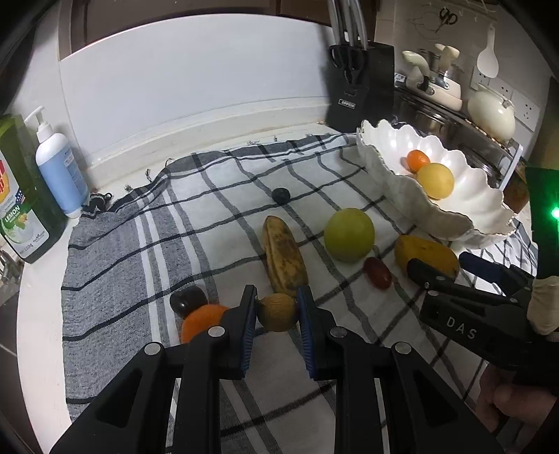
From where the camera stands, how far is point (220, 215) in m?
0.231

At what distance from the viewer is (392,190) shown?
0.694 feet

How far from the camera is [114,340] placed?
0.130 metres

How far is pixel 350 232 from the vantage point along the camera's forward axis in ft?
0.573

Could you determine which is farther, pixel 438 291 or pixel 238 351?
pixel 438 291

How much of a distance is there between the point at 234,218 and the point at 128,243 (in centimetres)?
12.7

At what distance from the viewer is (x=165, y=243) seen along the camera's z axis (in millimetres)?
202

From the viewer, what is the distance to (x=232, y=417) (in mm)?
106

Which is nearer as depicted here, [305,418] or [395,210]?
[305,418]

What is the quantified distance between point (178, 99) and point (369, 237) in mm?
350

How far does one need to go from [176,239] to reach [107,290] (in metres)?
0.094

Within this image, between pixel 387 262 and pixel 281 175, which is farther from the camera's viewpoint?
pixel 281 175

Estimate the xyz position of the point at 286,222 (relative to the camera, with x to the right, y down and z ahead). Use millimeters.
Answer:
(10, -16, 228)

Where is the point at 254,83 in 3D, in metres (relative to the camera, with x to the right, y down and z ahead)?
(-0.042, -0.288, 0.327)

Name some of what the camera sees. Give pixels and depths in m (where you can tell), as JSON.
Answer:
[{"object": "soap pump bottle", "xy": [59, 168]}, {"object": "black knife block", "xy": [360, 91], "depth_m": 0.334}, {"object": "green apple", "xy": [348, 235], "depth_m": 0.175}, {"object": "green dish-liquid bottle", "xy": [21, 203]}, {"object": "small brown round fruit", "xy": [278, 312], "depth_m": 0.103}, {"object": "cream kettle", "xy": [491, 112]}]

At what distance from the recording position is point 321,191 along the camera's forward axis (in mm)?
267

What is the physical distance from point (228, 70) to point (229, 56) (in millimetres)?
28

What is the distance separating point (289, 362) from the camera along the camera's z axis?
136 millimetres
